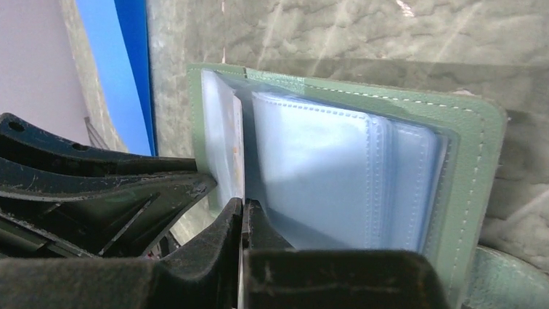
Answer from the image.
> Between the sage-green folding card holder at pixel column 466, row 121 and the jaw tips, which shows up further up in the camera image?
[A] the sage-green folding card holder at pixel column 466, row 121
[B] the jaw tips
[A] the sage-green folding card holder at pixel column 466, row 121
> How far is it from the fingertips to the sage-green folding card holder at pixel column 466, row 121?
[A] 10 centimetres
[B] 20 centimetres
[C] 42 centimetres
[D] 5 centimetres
[A] 10 centimetres
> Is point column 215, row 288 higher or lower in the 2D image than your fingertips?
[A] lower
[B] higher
[A] lower
